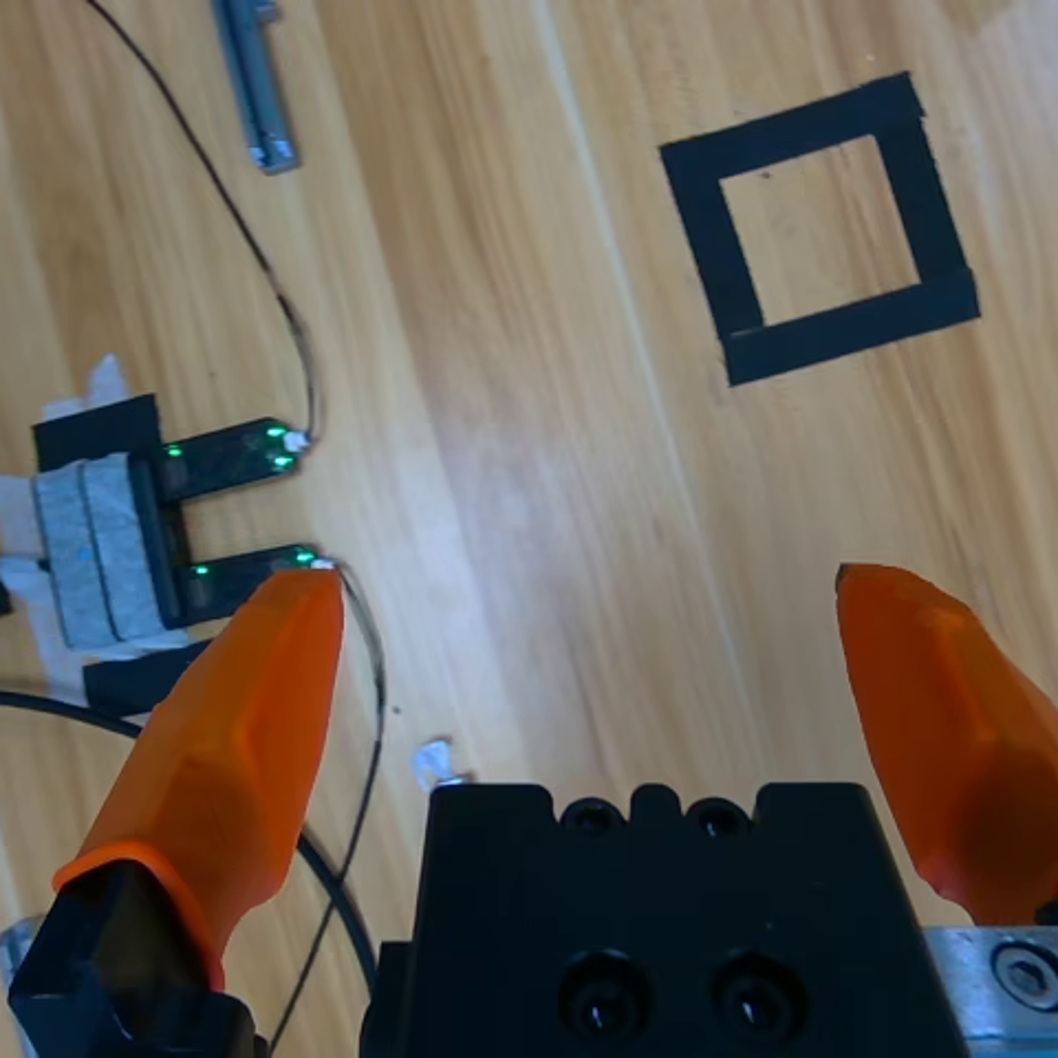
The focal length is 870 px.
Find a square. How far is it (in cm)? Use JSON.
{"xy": [882, 109], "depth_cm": 34.1}
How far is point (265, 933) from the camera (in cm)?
35.6
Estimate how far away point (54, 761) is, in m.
0.362
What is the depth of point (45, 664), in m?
0.362
